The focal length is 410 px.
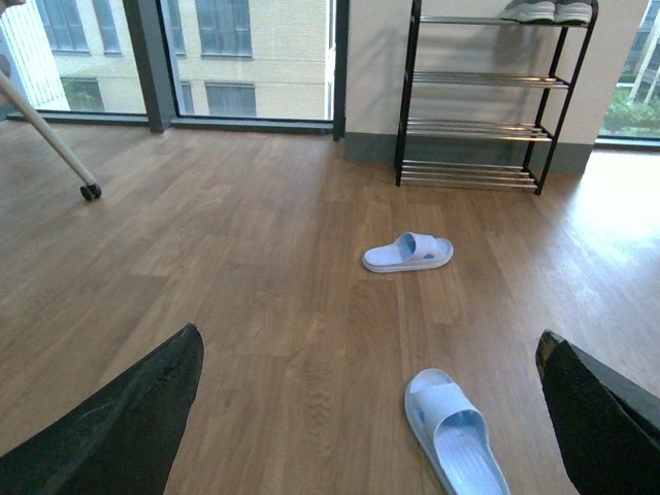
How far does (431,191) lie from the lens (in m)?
1.36

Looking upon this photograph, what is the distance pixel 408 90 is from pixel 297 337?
91.5cm

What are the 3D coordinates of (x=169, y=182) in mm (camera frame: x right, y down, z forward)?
(-532, -237, 1365)

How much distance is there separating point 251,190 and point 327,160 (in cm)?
38.6

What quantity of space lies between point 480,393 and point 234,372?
42.2 cm

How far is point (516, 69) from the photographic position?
1359 mm

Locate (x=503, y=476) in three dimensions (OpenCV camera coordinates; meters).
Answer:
(0.237, 0.304, 0.554)

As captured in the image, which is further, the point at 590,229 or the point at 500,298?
the point at 590,229

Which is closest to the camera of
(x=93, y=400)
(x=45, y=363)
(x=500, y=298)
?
(x=93, y=400)

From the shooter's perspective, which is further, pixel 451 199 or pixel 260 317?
pixel 451 199

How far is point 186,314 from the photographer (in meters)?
0.83

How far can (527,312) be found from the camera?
0.86 metres

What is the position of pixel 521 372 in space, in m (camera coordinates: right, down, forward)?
(0.343, 0.214, 0.731)

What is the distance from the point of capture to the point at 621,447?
0.07 m

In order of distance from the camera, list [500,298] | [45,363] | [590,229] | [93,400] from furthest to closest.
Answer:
1. [590,229]
2. [500,298]
3. [45,363]
4. [93,400]

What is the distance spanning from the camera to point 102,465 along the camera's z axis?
0.211 feet

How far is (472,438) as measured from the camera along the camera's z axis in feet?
1.90

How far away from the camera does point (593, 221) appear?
121.5cm

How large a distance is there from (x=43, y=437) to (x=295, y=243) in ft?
3.27

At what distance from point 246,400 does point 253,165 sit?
1.01 m

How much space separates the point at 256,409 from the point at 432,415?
0.899 feet

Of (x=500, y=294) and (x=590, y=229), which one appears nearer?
(x=500, y=294)

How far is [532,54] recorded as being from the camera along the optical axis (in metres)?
1.33
